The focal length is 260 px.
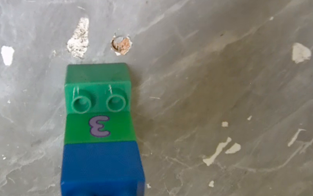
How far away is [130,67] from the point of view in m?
0.143

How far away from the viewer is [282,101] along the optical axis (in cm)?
18.0

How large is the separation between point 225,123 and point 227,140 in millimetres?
14

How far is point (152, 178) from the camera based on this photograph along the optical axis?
191mm

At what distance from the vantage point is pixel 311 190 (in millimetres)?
232

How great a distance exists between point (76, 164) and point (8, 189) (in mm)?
98

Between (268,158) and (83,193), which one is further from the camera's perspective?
(268,158)

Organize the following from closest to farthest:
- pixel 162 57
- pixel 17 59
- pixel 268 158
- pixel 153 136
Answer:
pixel 17 59, pixel 162 57, pixel 153 136, pixel 268 158

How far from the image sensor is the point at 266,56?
0.160 metres

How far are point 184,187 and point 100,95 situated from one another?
106 millimetres

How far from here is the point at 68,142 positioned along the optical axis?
112 mm

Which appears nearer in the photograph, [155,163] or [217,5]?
[217,5]

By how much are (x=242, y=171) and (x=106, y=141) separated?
0.396 feet

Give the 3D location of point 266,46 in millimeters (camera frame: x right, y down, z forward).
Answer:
(56, -27, 157)

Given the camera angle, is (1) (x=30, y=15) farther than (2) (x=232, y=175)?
No

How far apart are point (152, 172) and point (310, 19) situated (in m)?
0.121

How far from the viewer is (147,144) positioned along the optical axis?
174mm

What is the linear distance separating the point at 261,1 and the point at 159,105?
0.236 feet

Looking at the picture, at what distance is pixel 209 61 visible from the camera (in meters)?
0.153

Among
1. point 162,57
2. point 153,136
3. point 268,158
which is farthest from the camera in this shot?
point 268,158

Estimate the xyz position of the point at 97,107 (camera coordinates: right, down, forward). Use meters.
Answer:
(-0.029, 0.004, 0.126)

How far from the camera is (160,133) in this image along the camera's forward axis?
0.172 meters

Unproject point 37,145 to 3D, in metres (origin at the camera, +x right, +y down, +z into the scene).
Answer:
(-0.073, 0.028, 0.155)
